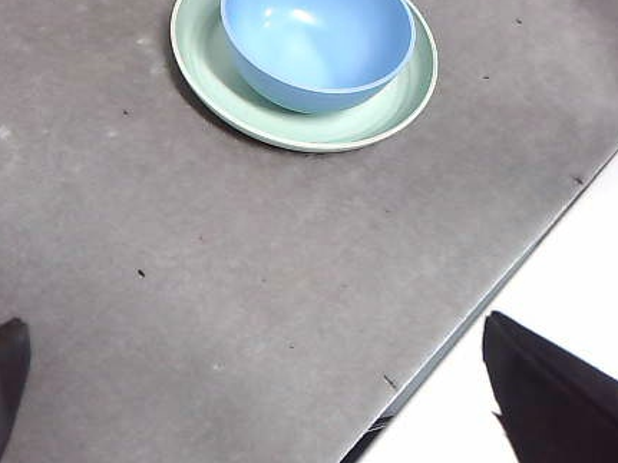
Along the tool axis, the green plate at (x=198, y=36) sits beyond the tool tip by 0.389 meters.
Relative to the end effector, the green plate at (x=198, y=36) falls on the left.
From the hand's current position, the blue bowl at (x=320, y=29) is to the right.
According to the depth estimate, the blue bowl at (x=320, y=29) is 0.512 meters from the camera.
